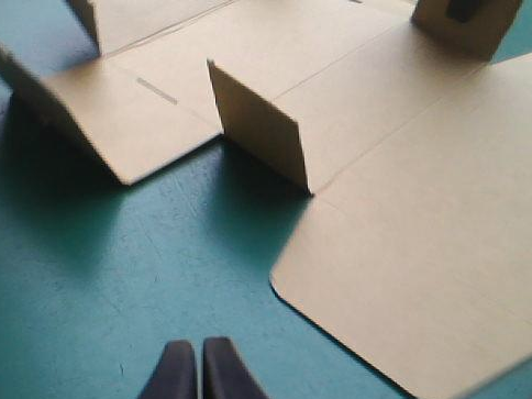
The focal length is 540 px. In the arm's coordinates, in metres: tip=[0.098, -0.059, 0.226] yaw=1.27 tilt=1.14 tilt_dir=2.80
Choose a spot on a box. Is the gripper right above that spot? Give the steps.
Box: pixel (418, 220)
Spot straight below the gripper: below the picture
Offset right in the picture ≈ 0.182 m
Offset up in the picture ≈ 0.229 m
Picture right, in the arm's axes = (cos(yaw), sin(yaw)) = (cos(1.27), sin(1.27)) = (0.296, 0.955)
Picture up, in the arm's axes = (-sin(yaw), cos(yaw)) = (-0.955, 0.296)
Move = offset right · picture right + offset up · picture up = 0.182 · (0.296, 0.955) + 0.229 · (-0.955, 0.296) = (-0.165, 0.242) m
Target = tip + move = (0.098, -0.059) + (-0.165, 0.242) = (-0.067, 0.183) m
Distance to move = √((-0.165)² + 0.242²) = 0.293 m
Lined up (within 0.02 m)? 0.293 ≥ 0.02, so no
